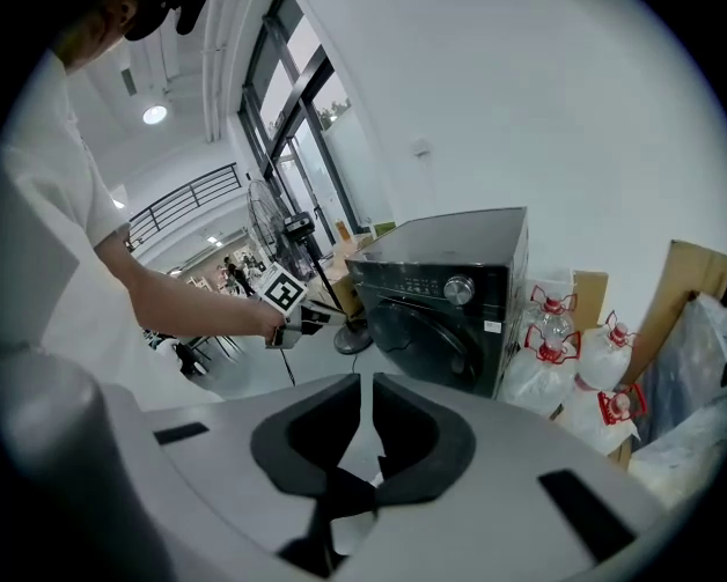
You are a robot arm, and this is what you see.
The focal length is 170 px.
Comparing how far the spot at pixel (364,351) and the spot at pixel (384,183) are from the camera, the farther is the spot at pixel (364,351).
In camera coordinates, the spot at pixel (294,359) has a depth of 1.62 metres.
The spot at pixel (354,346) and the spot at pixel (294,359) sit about 0.67 metres from each other.
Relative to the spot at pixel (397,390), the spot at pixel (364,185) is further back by 1.66 metres.
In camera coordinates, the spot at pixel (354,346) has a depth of 1.43 metres.
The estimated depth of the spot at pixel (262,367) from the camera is 1.68 metres.
